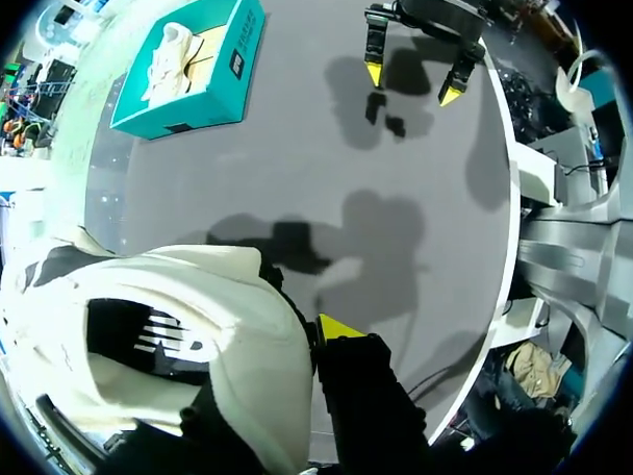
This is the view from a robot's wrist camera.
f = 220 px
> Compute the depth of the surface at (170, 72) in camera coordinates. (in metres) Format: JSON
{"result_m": 0.311}
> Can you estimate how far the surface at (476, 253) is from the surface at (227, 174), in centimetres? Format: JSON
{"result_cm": 54.0}
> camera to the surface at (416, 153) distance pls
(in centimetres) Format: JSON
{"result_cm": 36.8}
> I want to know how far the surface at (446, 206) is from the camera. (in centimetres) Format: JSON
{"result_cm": 37.3}
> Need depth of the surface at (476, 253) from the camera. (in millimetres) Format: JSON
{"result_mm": 375}
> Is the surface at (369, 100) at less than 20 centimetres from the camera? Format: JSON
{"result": false}
